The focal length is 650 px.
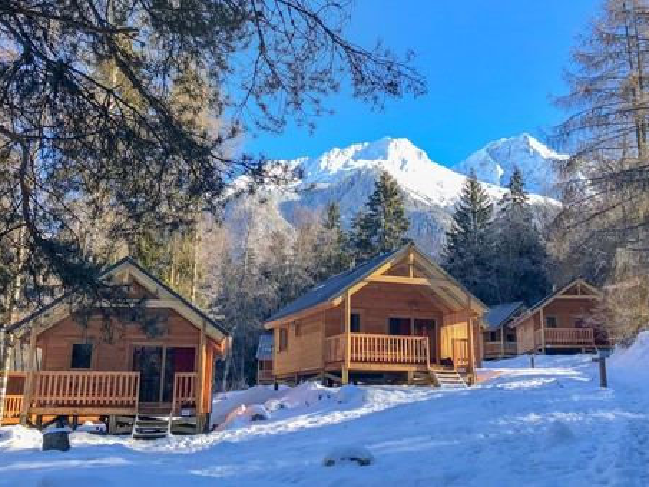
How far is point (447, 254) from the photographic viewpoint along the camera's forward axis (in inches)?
2235

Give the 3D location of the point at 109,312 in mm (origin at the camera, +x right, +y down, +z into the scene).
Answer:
(-2504, 812, 7649)

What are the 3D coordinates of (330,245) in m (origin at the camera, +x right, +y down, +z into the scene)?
(0.46, 0.17, 49.60)

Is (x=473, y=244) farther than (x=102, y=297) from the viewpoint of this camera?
Yes

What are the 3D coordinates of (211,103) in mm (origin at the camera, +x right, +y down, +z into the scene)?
(-1348, -1668, 7791)

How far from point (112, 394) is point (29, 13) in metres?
13.8

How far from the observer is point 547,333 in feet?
122

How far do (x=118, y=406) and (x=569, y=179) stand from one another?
14.4 meters

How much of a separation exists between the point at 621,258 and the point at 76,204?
20.5 metres

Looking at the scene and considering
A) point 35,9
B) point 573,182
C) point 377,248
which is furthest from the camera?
point 377,248

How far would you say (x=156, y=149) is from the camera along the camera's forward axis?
7.38 metres

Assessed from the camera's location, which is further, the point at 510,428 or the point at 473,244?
the point at 473,244

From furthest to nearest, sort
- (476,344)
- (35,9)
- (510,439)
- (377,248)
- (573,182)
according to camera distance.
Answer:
(377,248) → (476,344) → (573,182) → (510,439) → (35,9)

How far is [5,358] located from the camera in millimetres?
18561

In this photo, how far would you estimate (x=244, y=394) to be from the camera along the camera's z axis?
26203mm

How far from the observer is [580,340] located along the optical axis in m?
37.1

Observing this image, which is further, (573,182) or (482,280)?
(482,280)

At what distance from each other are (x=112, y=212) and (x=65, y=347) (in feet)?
43.3

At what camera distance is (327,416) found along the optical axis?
1533 cm

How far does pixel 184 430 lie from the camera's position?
1723 cm

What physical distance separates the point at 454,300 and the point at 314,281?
2589 centimetres

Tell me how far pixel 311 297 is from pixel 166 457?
13.7 m

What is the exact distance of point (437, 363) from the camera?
23246 millimetres
